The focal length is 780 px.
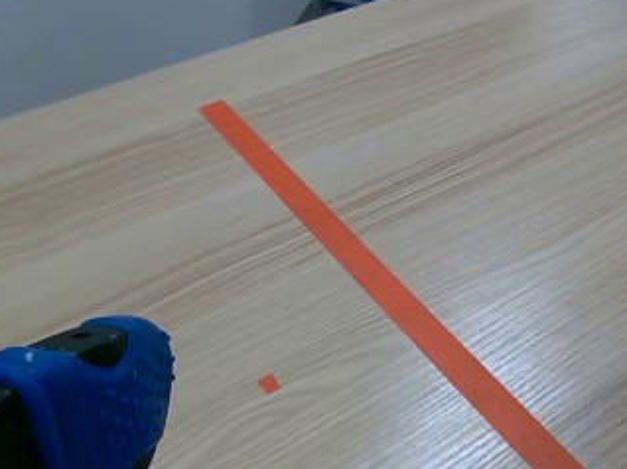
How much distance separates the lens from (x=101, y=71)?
1.236m

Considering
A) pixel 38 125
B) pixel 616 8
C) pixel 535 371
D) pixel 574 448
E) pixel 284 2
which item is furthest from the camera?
pixel 284 2

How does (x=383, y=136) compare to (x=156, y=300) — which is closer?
(x=156, y=300)

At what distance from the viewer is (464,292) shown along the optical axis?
41.6 cm

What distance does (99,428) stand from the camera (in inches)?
4.01

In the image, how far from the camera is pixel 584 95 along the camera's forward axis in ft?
1.785

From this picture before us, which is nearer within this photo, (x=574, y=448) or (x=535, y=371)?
(x=574, y=448)

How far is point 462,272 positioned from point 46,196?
254 mm

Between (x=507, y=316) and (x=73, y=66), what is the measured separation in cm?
93.2

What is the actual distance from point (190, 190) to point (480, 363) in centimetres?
21.2

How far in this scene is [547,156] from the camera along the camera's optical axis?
19.54 inches

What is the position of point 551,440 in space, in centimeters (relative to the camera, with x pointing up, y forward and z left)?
(-9.6, 34.5, -11.0)

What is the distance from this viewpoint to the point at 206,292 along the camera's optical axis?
1.410 ft

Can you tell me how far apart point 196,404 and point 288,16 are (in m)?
1.453

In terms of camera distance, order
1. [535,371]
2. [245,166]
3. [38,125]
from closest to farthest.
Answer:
[535,371] < [245,166] < [38,125]

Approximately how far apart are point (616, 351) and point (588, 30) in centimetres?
32.3

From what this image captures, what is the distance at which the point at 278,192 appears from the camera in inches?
19.11

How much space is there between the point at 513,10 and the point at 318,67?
0.175 meters

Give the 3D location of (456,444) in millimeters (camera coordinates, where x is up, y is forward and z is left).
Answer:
(-97, 348, -66)

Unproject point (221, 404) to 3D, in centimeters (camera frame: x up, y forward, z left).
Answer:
(-8.2, 37.6, 4.3)

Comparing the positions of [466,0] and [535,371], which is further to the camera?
[466,0]

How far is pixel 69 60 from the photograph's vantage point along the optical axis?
117.0cm

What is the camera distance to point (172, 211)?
47.9 centimetres
